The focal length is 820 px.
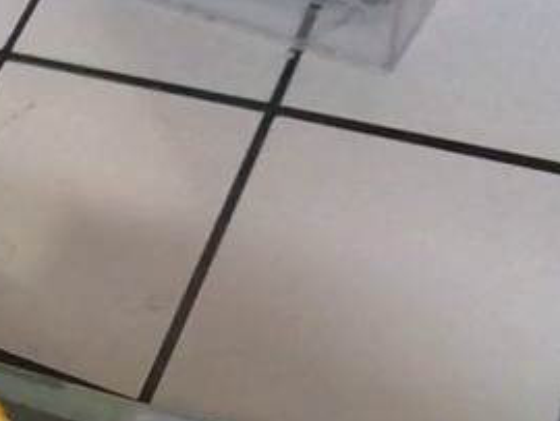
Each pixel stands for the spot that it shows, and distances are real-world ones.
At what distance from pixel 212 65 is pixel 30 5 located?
0.077 meters

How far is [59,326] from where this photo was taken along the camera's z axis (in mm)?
228

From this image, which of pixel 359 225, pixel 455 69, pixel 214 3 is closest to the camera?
pixel 359 225

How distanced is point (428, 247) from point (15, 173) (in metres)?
0.128

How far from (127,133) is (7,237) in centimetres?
5.0

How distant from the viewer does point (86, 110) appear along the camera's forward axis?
26.5cm

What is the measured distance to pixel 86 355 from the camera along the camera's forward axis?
0.222 metres

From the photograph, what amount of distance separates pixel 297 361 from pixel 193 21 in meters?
0.123

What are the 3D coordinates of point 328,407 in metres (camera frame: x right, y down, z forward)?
(0.012, 0.050, 0.209)

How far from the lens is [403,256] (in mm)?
228

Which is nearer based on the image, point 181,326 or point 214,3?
point 181,326

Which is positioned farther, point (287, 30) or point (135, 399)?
point (287, 30)

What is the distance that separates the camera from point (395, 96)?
9.97 inches

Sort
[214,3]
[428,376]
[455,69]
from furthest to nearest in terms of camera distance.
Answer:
[214,3]
[455,69]
[428,376]

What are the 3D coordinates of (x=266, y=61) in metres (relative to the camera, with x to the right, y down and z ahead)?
(-0.005, -0.046, 0.266)

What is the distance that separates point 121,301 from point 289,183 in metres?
0.059

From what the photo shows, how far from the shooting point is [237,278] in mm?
229

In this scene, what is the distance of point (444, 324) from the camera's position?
8.54 inches

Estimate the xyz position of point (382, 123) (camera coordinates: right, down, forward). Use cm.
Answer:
(2.9, -2.5, 24.9)

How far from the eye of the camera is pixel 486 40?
0.259 metres

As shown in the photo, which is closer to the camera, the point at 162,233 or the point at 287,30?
the point at 162,233

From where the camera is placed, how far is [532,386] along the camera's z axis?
0.678 feet

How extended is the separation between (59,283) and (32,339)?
0.061 feet
